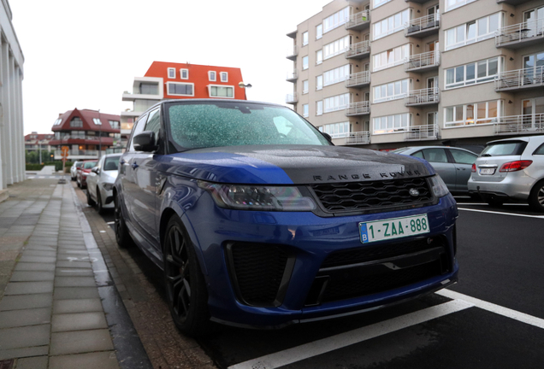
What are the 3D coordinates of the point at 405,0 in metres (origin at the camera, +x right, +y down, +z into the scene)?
(11.61, -16.08, 37.28)

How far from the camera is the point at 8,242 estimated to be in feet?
19.9

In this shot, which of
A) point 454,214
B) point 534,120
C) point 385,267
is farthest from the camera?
point 534,120

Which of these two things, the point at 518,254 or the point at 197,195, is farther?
the point at 518,254

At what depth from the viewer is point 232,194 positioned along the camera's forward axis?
242 cm

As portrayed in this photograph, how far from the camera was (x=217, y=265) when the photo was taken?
7.90ft

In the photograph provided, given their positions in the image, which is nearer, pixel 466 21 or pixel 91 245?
pixel 91 245

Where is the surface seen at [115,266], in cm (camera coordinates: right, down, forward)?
(-185, 96, 504)

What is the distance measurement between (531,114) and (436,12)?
43.0 feet

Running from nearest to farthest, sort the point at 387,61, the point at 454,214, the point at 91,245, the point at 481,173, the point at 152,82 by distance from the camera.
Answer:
the point at 454,214, the point at 91,245, the point at 481,173, the point at 387,61, the point at 152,82

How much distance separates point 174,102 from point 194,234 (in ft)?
6.35

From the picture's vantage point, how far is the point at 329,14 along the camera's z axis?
48.4 metres

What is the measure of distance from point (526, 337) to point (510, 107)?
3125 centimetres

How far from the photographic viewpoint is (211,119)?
3.90m

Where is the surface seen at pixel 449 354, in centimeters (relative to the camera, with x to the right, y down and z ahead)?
(107, 102, 257)

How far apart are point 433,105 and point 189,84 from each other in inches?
1870

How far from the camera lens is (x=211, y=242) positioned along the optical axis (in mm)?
2436

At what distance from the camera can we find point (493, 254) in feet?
16.7

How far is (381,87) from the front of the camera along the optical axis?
133 ft

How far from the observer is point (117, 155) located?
11375 mm

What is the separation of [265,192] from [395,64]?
1553 inches

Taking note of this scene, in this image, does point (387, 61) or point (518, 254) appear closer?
point (518, 254)

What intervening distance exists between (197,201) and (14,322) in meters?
1.79
